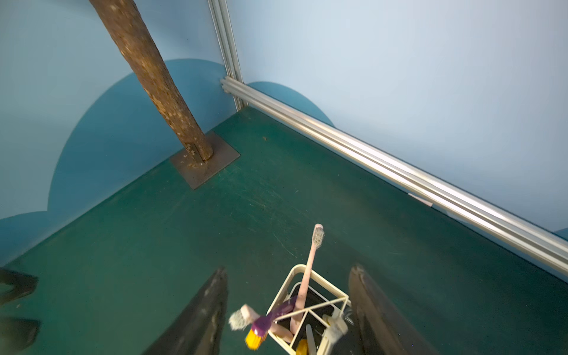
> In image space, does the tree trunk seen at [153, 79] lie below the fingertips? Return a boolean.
false
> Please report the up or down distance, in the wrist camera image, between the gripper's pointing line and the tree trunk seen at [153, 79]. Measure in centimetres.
up by 5.8 cm
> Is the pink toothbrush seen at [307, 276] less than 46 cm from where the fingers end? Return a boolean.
true
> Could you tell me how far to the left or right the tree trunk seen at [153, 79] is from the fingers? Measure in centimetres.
left by 23.6 cm
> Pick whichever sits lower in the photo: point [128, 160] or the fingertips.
the fingertips
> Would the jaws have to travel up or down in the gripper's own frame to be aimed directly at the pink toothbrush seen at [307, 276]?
down
